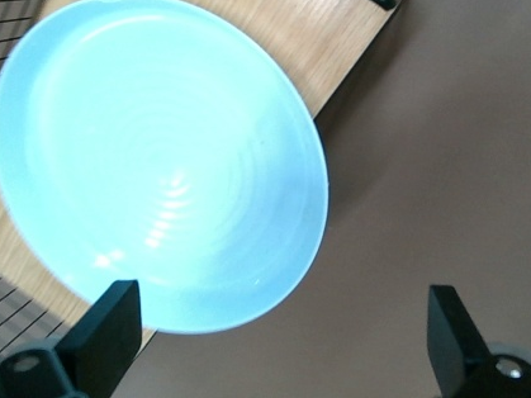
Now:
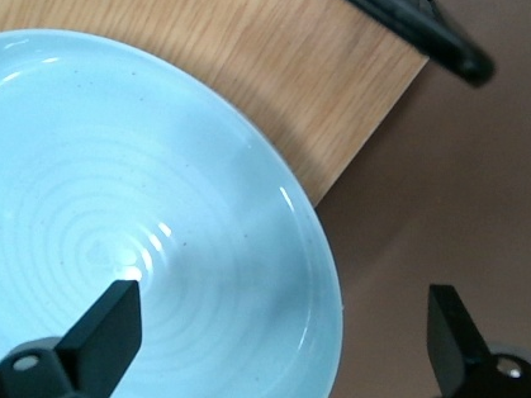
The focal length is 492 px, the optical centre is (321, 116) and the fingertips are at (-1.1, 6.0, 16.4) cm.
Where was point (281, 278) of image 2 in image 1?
[286, 173]
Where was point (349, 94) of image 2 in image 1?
[335, 42]
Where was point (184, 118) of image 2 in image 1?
[222, 56]
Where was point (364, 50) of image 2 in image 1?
[345, 11]
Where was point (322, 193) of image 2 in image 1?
[317, 110]
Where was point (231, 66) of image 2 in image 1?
[256, 21]
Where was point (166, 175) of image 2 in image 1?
[209, 98]
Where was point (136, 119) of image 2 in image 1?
[189, 57]
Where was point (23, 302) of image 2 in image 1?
[97, 194]
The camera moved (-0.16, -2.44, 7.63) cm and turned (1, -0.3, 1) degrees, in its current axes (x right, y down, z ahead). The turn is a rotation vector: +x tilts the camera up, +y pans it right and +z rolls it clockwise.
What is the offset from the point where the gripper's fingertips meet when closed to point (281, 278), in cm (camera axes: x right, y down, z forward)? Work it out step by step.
Match in image 1: (286, 173)
Lens distortion: small
With the camera's turn undone = (286, 173) rotated by (-1, 0.3, -1) degrees = (290, 182)
Parallax in y = 182 - 278 = -96 px
Pixels from centre = 182 - 116 = 66 px
Depth = (focal length * move down - pixels from centre * move ahead) / parallax = (492 * (-2.44) - 66 * 7.63) / (-96) = (-1200.48 - 503.58) / (-96) = -1704.06 / (-96) = 17.8 cm
Right of the camera = (x - centre x) * depth / focal length = (281 - 321) * 17.8 / 492 = -1.4 cm
Down from the camera = (y - centre y) * depth / focal length = (278 - 116) * 17.8 / 492 = 5.9 cm
Offset = (right, down, depth) - fingertips = (-1.4, 5.9, 17.8) - (-1.1, 6.0, 16.4) = (-0.3, -0.1, 1.4) cm
Between the fingers? maybe
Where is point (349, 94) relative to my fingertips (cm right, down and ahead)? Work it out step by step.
Match in image 1: (335, 42)
Lens distortion: small
With the camera's turn undone = (335, 42) rotated by (-1, 0.3, -1) degrees = (336, 50)
Parallax in y = 50 - 94 = -44 px
Pixels from centre = 50 - 116 = -66 px
Depth = (focal length * move down - pixels from centre * move ahead) / parallax = (492 * (-2.44) - (-66) * 7.63) / (-44) = (-1200.48 - (-503.58)) / (-44) = -696.9 / (-44) = 15.8 cm
Right of the camera = (x - centre x) * depth / focal length = (349 - 321) * 15.8 / 492 = 0.9 cm
Down from the camera = (y - centre y) * depth / focal length = (94 - 116) * 15.8 / 492 = -0.7 cm
Offset = (right, down, depth) - fingertips = (0.9, -0.7, 15.8) - (-1.1, 6.0, 16.4) = (2.0, -6.7, -0.6) cm
Between the fingers? no
